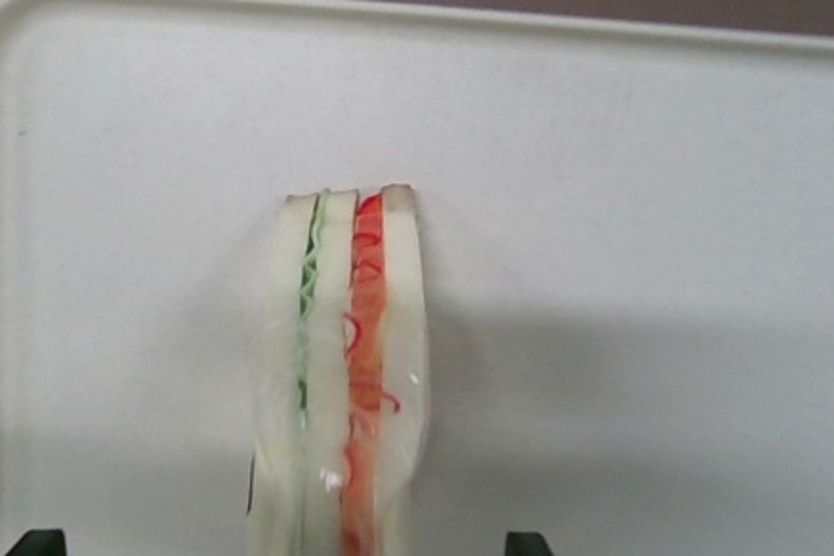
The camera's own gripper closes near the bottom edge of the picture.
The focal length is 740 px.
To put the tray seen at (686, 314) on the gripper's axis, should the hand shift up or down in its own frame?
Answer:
up
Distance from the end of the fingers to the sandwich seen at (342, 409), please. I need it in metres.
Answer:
0.049m
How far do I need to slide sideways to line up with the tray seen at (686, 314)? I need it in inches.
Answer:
5.3in right
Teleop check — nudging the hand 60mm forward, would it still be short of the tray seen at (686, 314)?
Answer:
yes
